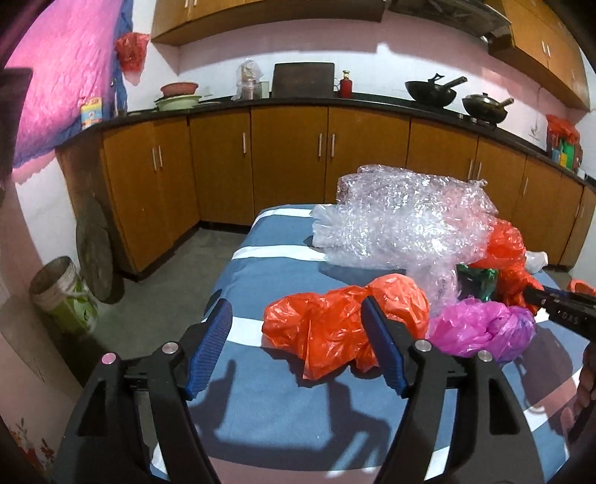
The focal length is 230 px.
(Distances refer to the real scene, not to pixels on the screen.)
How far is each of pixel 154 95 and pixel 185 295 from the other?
1.514m

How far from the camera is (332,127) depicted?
922 millimetres

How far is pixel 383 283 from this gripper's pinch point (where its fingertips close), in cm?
6.3

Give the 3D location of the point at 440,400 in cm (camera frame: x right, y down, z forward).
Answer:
(4.1, 4.5, 4.4)

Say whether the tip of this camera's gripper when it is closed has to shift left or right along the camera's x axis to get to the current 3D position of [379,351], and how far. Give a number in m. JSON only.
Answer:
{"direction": "right", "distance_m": 0.034}

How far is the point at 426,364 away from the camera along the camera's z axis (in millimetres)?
60

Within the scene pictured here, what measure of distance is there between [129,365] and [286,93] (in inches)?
62.72

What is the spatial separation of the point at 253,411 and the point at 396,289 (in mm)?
131

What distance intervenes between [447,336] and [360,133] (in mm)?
965

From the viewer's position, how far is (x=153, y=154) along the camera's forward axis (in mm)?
857

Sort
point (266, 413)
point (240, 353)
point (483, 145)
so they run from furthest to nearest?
point (483, 145)
point (240, 353)
point (266, 413)

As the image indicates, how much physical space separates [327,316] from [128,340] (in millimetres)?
931

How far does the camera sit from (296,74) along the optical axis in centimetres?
122.2

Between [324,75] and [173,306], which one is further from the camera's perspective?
[324,75]

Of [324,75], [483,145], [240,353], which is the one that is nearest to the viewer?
[240,353]

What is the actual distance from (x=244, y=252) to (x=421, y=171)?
0.955 metres

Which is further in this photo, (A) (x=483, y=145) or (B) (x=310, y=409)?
(A) (x=483, y=145)

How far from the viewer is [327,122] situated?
0.915 metres

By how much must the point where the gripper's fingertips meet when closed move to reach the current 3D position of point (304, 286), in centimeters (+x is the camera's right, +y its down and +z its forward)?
(0.7, 1.3, 11.4)

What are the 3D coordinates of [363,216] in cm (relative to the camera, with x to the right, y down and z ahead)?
(7.0, -2.8, 23.6)

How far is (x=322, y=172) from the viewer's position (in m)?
1.034

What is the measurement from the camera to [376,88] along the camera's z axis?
1193mm

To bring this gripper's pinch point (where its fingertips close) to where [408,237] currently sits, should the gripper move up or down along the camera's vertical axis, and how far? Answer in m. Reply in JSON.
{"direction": "up", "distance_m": 0.039}

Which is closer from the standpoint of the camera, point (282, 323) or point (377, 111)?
point (282, 323)

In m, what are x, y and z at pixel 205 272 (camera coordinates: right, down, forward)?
(-0.454, 0.150, 1.057)

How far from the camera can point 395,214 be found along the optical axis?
21.3 cm

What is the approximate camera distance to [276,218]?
391mm
